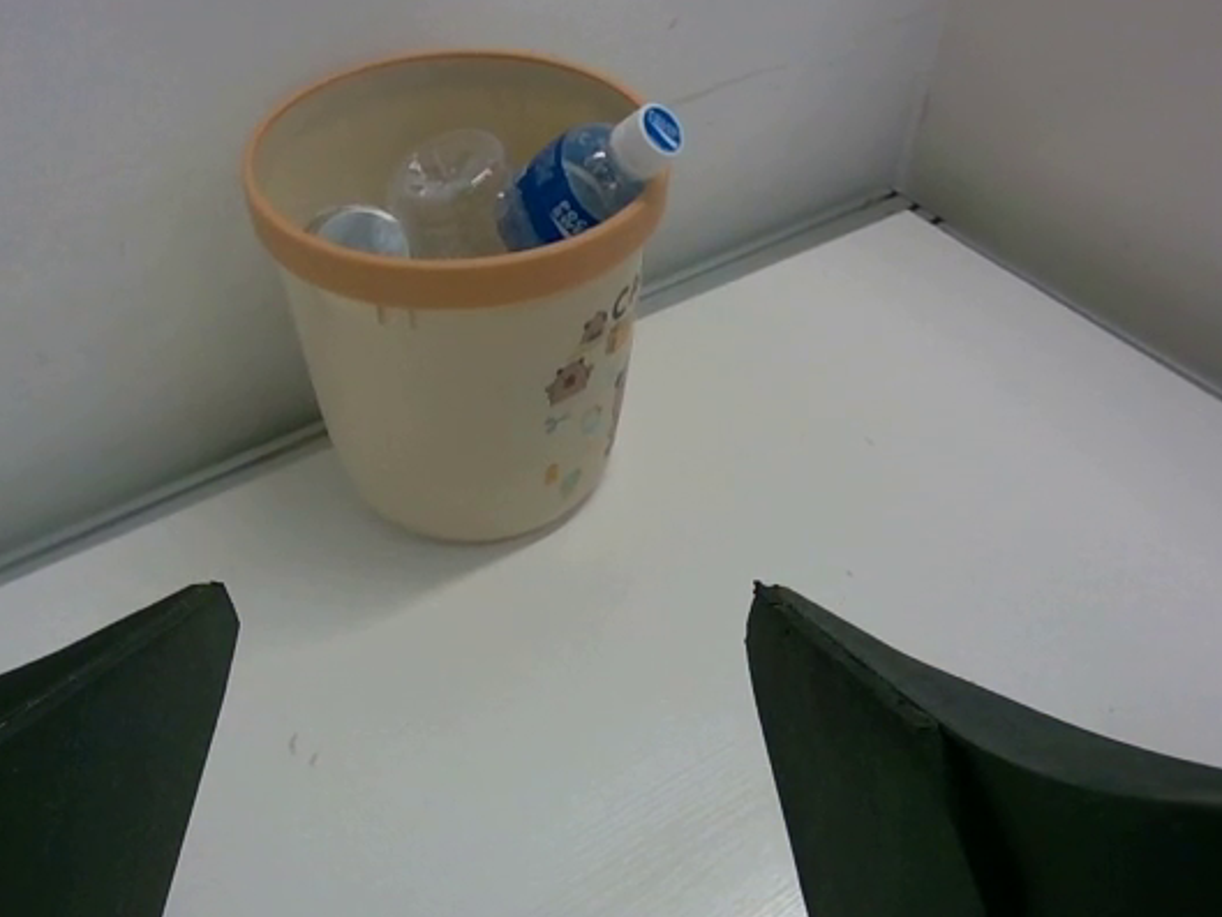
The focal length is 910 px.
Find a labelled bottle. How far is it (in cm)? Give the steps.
Position in the image: (597, 167)
Edges: (497, 220), (681, 128)
Size in the image = sqrt((681 - 497)^2 + (220 - 128)^2) = 206 px
True size ≈ 10.5 cm
Depth = focal length * true size / size in the image = 910 * 10.5 / 206 = 46.4 cm
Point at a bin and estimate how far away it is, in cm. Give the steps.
Position in the image: (470, 377)
Edges: (303, 347), (657, 226)
Size in the image = sqrt((657 - 303)^2 + (347 - 226)^2) = 374 px
True size ≈ 21.4 cm
Depth = focal length * true size / size in the image = 910 * 21.4 / 374 = 52.1 cm
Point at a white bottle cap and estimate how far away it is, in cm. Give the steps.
Position in the image: (643, 139)
Edges: (618, 160), (677, 124)
Size in the image = sqrt((677 - 618)^2 + (160 - 124)^2) = 69 px
True size ≈ 3.5 cm
Depth = focal length * true size / size in the image = 910 * 3.5 / 69 = 46.2 cm
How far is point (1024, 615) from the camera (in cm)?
58.8
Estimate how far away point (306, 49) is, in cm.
56.8
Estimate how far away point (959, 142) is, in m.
0.912
